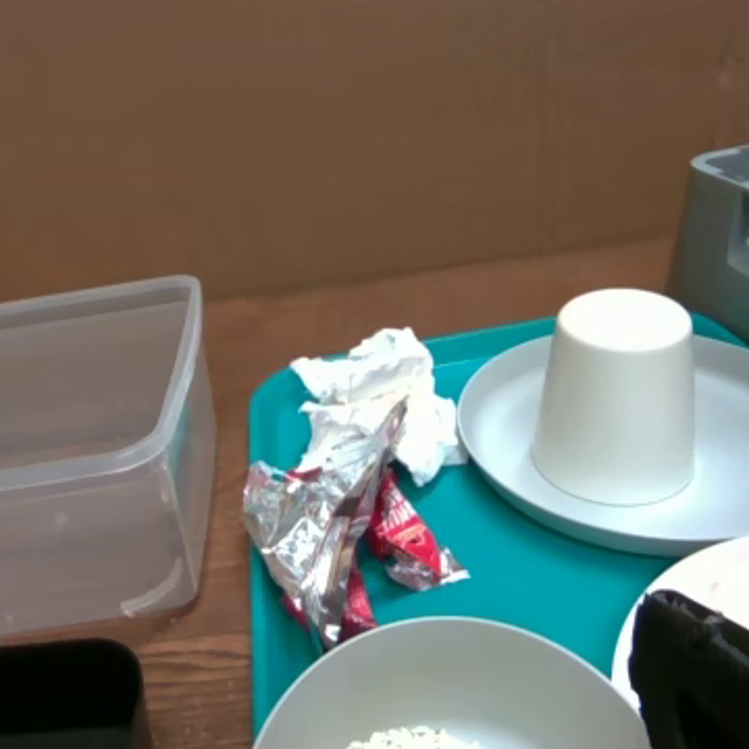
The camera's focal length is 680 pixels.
If every pixel's y were replaced by height minus y, which side would the white cup land on, left or right?
A. right
B. left

A

After turning the image a quarter turn clockwise, would the white cup sit above or below the silver foil wrapper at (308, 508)?
A. above
B. below

B

